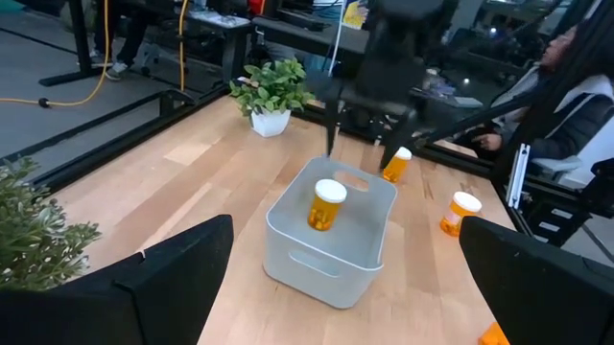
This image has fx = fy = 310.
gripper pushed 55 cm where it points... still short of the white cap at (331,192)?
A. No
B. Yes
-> A. No
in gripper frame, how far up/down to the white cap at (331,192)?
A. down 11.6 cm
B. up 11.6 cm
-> A. down 11.6 cm
